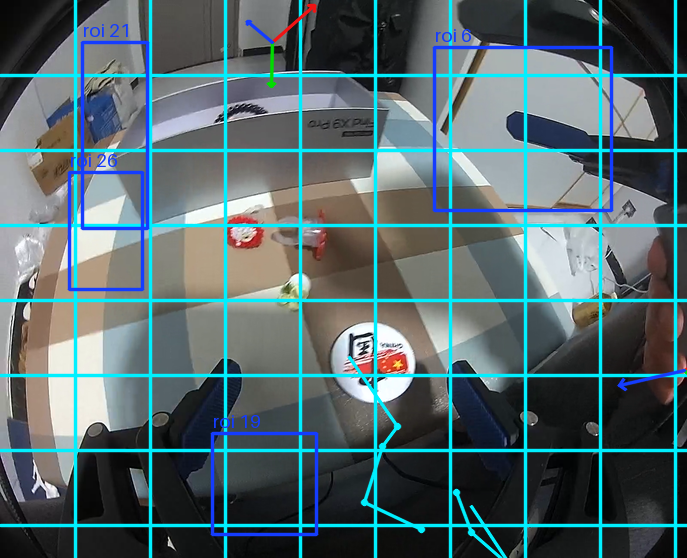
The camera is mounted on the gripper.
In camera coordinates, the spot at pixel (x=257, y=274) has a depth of 0.144 m.
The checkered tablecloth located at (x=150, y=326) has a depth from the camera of 0.119 m.
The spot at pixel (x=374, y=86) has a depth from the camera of 0.388 m.
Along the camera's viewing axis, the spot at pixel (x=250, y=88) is 0.166 m out.
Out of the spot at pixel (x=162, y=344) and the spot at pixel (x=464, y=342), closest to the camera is the spot at pixel (x=162, y=344).
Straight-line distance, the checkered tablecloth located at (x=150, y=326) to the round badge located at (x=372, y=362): 0.122 m.
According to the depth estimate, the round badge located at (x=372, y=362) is 0.124 m from the camera.
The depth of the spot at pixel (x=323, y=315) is 0.138 m.
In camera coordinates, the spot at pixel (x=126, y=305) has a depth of 0.120 m.
